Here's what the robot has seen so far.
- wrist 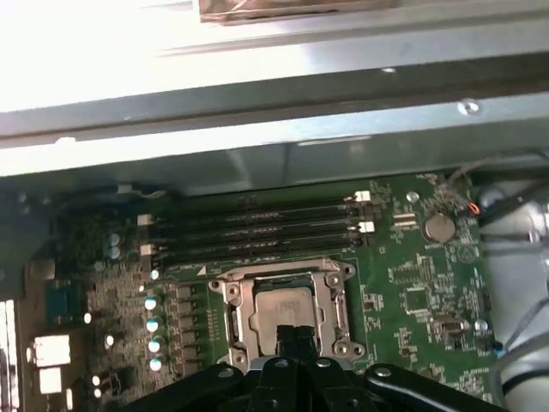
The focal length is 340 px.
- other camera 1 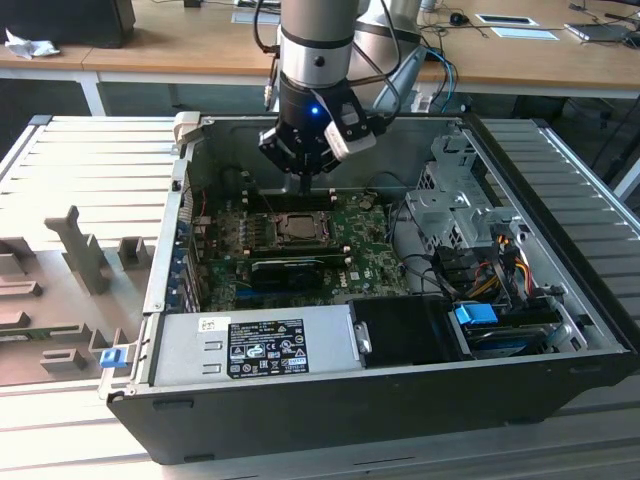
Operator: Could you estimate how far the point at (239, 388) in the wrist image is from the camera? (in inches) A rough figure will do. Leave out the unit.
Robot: 4
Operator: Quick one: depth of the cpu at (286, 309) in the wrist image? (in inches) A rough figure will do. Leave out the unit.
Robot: 9
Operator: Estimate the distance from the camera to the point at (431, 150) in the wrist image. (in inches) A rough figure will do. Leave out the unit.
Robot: 7
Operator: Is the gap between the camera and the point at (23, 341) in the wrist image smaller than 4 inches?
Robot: No
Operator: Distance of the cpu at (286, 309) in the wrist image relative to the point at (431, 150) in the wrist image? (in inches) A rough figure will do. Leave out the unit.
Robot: 5
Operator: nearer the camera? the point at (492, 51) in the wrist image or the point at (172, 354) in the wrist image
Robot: point at (172, 354) in the wrist image
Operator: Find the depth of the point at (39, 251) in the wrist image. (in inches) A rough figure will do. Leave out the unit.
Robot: 9
